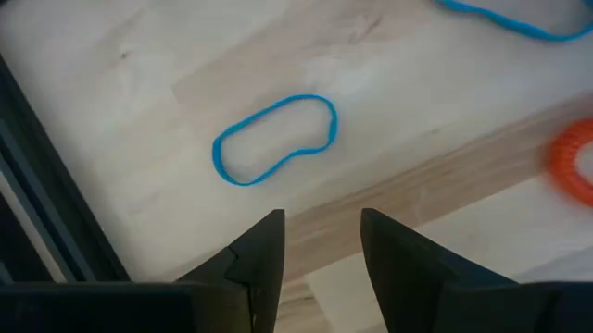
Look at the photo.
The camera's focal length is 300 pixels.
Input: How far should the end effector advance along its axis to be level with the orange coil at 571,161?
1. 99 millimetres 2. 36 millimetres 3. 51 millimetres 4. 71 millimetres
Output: 2
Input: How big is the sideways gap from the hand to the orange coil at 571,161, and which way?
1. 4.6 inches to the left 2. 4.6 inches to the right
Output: 2
